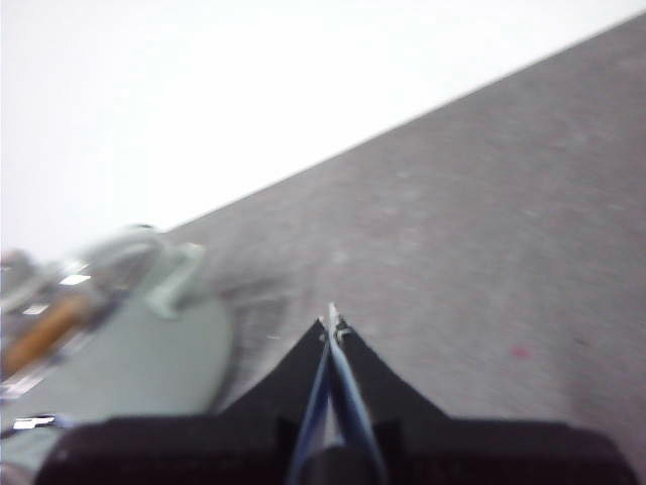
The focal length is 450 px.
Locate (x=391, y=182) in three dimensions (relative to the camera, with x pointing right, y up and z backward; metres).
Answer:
(0.079, 0.078, -0.602)

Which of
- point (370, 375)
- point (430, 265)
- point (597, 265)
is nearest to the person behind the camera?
point (370, 375)

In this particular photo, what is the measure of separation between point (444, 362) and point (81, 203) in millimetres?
837

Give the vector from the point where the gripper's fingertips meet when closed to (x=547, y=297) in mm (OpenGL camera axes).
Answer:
(153, -14, -188)

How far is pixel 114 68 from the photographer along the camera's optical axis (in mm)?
745

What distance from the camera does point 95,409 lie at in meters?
0.322

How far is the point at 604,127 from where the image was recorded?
45.4 centimetres

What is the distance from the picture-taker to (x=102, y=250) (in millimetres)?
474

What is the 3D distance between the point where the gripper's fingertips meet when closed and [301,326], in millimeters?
315

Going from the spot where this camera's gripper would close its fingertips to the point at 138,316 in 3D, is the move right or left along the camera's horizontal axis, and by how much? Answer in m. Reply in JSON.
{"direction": "left", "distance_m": 0.145}

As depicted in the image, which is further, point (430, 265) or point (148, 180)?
point (148, 180)

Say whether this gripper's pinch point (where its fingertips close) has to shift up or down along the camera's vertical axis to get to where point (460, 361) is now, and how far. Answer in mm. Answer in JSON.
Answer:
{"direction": "down", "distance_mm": 57}

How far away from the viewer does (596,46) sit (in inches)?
24.41

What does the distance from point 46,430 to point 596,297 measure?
37.8cm

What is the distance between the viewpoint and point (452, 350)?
32.7 cm

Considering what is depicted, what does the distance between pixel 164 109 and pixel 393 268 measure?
543mm

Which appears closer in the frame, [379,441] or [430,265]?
[379,441]

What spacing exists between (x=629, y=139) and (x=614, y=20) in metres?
0.334

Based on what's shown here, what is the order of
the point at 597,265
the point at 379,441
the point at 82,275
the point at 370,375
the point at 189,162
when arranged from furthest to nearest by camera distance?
the point at 189,162 > the point at 82,275 > the point at 597,265 > the point at 370,375 > the point at 379,441

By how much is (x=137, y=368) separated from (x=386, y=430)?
31.9cm

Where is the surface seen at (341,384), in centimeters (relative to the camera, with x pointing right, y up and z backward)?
(0.2, -3.1, -9.9)

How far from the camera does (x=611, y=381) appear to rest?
0.254 meters

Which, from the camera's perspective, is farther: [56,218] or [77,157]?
[56,218]

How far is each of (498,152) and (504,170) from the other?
0.151ft

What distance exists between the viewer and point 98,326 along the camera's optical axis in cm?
32.6

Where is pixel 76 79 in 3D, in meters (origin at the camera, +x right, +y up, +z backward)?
(-0.425, 0.270, -0.762)

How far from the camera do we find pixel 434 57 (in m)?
0.688
